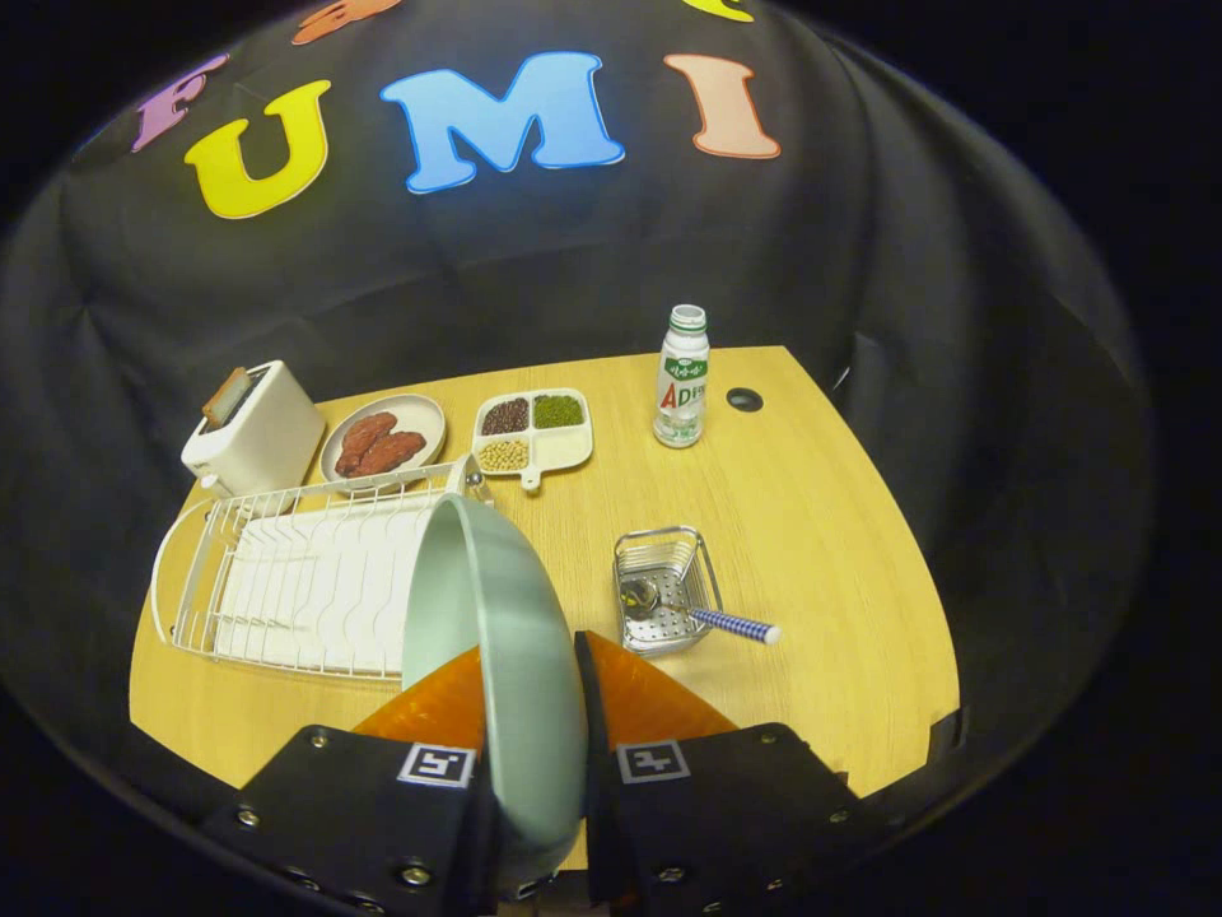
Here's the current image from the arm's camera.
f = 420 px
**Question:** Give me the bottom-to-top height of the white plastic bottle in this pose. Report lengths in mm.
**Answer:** 201

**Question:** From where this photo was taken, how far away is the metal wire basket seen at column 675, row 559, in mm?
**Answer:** 359

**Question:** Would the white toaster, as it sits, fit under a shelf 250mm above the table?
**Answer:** Yes

